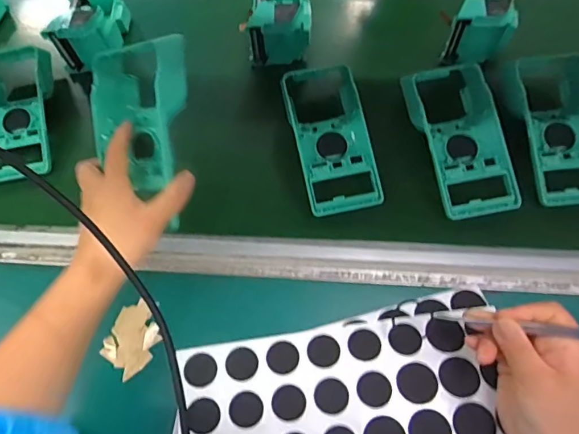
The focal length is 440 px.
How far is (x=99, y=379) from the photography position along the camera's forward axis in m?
0.422

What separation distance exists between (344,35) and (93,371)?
1.850 ft

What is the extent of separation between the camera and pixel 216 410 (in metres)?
0.390

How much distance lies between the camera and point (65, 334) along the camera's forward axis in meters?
0.340

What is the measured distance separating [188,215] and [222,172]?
63 millimetres

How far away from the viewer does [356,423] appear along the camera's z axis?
1.247 ft

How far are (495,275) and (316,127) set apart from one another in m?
0.255

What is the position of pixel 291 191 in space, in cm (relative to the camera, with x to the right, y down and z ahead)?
(0.2, -3.0, 50.5)

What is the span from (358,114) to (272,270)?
20.7 centimetres

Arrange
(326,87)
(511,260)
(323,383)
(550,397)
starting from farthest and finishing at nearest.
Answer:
(326,87), (511,260), (323,383), (550,397)

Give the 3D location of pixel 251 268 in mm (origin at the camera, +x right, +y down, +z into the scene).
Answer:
(-40, 53, 464)

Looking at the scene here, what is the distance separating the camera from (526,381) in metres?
0.337

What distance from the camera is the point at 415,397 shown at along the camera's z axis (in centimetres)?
38.7

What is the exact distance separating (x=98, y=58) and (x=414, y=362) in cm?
40.4

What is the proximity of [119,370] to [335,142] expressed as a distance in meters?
0.332

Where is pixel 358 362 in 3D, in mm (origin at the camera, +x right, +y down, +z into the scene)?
(61, 129, 402)

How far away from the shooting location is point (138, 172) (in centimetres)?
41.5

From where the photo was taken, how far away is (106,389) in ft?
1.370

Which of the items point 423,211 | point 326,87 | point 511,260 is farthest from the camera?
point 326,87

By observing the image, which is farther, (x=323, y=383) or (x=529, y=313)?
(x=323, y=383)

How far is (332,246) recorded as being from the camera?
47.9 centimetres

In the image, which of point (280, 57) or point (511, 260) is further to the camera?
point (280, 57)

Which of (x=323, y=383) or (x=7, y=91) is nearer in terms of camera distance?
(x=323, y=383)
